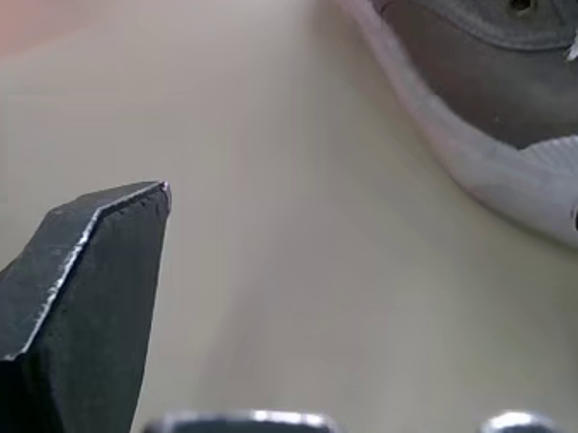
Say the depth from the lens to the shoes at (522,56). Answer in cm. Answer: about 17 cm
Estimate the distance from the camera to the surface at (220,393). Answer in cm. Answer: about 13 cm
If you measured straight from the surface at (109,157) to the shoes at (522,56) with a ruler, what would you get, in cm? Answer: about 11 cm
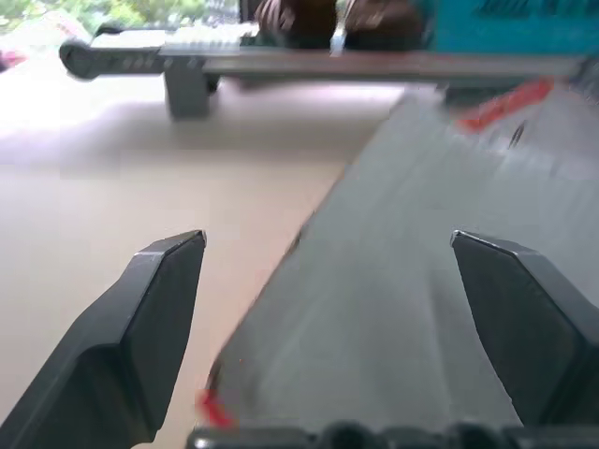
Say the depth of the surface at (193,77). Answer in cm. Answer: about 35 cm
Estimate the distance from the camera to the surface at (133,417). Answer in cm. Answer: about 7 cm
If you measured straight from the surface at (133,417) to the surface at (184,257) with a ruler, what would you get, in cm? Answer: about 3 cm
